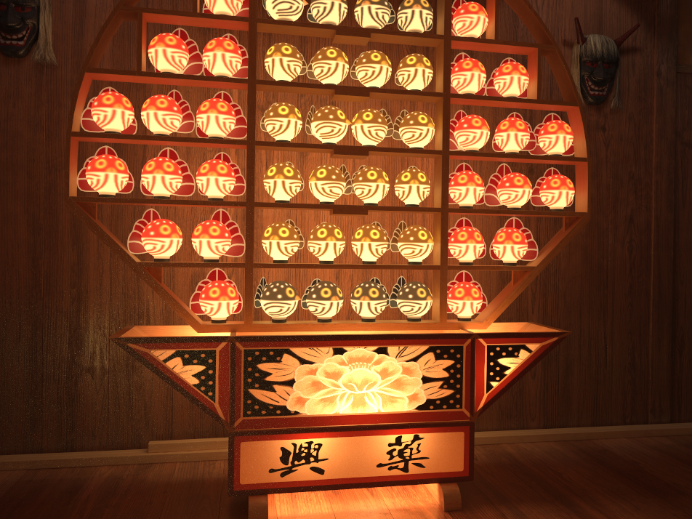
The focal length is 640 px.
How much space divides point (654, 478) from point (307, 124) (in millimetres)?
1993

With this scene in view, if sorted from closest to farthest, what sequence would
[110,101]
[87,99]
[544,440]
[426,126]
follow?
1. [110,101]
2. [426,126]
3. [87,99]
4. [544,440]

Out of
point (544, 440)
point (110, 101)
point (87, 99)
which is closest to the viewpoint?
point (110, 101)

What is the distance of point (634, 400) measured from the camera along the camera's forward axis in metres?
3.26

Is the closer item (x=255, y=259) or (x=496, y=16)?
(x=496, y=16)

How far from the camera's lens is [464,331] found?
2.40 metres

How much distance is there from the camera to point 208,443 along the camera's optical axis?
9.32 ft

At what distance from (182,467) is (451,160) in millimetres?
1835

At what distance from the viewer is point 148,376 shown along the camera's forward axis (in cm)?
290

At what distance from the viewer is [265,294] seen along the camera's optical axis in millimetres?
2360

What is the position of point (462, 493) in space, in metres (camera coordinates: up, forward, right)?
(-0.89, 2.43, 0.44)

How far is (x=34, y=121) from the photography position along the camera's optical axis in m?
2.81

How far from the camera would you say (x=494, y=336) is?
2348mm

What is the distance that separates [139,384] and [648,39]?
3.02 meters

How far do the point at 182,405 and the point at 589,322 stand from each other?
2.02 meters

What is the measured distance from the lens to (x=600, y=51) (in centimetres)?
310

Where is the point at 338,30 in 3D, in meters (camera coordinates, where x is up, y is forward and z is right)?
(0.84, 2.37, -0.03)

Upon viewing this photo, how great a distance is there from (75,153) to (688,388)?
3.12 metres

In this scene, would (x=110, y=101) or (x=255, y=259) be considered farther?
(x=255, y=259)

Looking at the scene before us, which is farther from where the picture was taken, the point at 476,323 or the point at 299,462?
the point at 476,323

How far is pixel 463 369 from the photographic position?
2.33 meters

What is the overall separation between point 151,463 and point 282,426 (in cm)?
86

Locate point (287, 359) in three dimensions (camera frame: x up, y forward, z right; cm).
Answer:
(-34, 223, -20)
